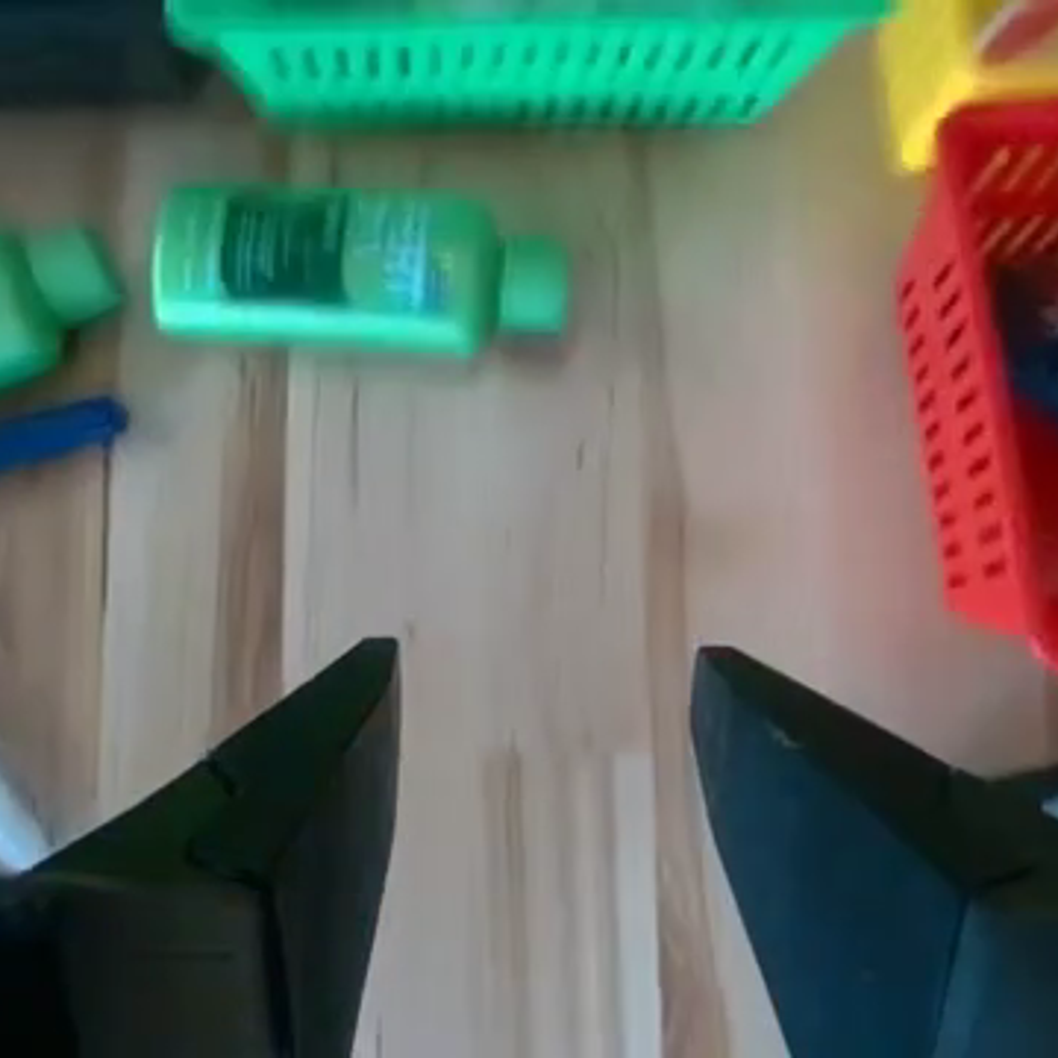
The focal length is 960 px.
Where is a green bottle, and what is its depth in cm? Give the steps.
Position in the image: (380, 268)
Edge pixels: (153, 254), (564, 283)
Size in the image = sqrt((564 - 153)^2 + (283 - 254)^2) = 412 px
Actual size: about 9.6 cm
Distance = focal length * actual size / size in the image = 960 * 9.6 / 412 = 22.4 cm
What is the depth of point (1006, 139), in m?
0.199
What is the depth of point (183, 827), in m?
0.065
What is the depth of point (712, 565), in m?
0.234
